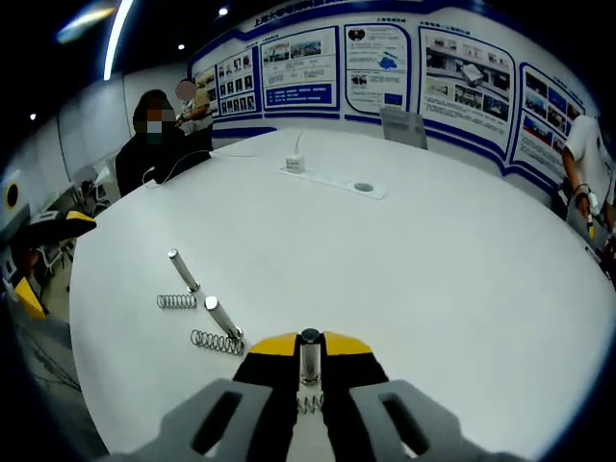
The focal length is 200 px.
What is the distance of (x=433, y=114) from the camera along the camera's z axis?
1371 millimetres

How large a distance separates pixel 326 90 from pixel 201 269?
2.353 m

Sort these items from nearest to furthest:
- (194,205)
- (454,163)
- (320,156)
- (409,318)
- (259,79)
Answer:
(409,318) < (194,205) < (320,156) < (454,163) < (259,79)

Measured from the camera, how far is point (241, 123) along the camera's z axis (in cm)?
286.4

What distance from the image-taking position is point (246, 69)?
2113mm

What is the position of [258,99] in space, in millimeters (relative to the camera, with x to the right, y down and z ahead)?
(-778, -2018, 2377)

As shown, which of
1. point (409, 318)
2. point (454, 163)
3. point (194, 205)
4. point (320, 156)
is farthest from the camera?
point (454, 163)

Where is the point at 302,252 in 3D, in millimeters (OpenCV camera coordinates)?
(-11, 19, 253)

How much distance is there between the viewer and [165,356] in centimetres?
13.5

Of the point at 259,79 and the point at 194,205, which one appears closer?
the point at 194,205

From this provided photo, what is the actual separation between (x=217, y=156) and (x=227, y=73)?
3099 millimetres

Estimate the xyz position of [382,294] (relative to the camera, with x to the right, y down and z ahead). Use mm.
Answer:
(75, 60, 200)

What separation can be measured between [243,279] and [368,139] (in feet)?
2.785

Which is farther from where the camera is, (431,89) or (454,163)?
(431,89)

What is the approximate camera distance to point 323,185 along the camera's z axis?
40.7 cm

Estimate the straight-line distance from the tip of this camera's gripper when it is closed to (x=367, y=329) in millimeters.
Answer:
69

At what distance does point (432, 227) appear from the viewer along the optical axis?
290mm

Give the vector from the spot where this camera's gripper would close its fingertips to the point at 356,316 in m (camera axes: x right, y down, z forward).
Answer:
(0.039, 0.014, 0.057)

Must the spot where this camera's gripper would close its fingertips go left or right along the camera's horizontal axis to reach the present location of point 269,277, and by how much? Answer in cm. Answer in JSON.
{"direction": "left", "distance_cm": 5.1}

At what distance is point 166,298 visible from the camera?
188 mm

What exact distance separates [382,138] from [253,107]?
6.513ft

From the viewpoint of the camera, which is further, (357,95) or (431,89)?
(357,95)

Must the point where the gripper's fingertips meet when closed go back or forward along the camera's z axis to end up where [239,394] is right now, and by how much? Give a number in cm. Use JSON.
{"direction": "back", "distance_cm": 7.5}

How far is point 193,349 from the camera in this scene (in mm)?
148

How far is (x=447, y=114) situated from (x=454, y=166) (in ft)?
4.345

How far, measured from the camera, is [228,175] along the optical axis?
480 mm

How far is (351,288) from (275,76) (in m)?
2.864
